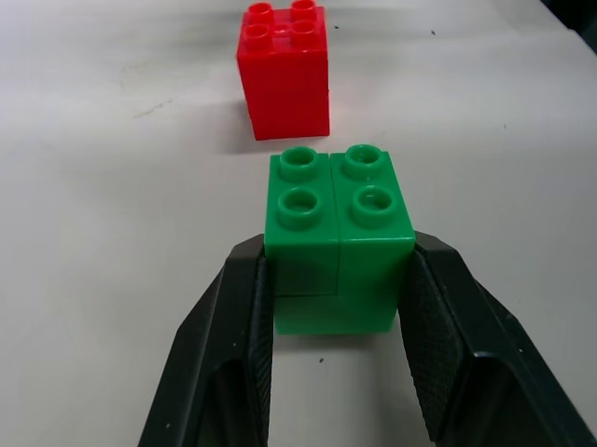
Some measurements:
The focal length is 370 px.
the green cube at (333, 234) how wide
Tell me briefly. 3.1 cm wide.
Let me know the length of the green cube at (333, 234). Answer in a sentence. It comes to about 4.6 cm.
